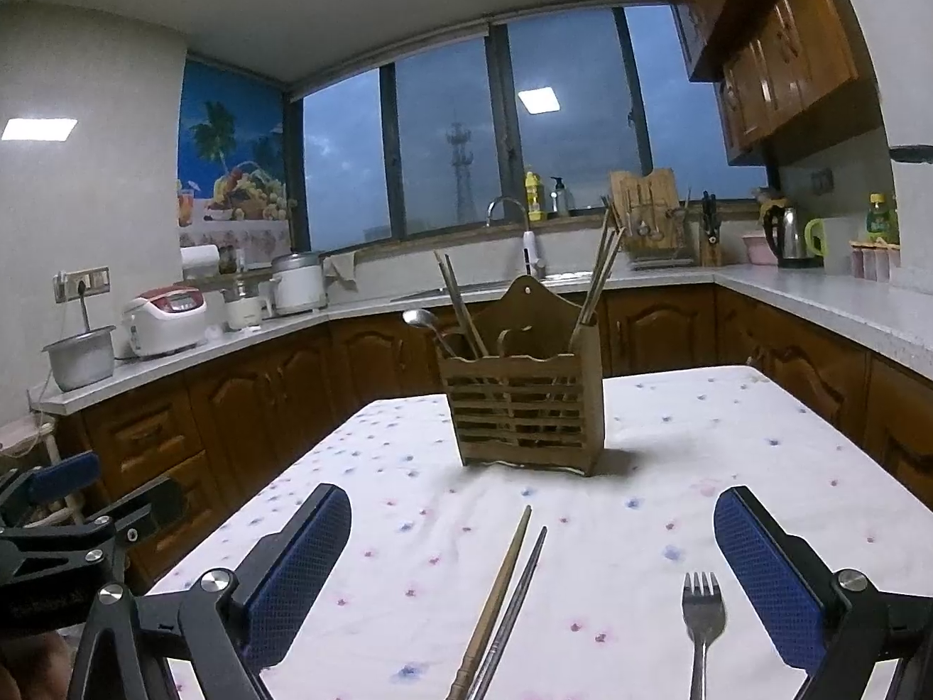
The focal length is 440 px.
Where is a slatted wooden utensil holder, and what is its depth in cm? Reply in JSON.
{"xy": [534, 407], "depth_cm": 40.2}
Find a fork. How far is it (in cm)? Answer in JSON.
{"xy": [704, 608], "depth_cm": 21.0}
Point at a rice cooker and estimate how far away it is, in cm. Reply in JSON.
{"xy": [297, 275], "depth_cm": 177.8}
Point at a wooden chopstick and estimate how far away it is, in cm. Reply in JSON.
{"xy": [478, 641], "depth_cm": 21.3}
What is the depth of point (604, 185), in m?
1.966
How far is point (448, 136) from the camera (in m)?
2.048
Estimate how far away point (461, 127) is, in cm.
202.4
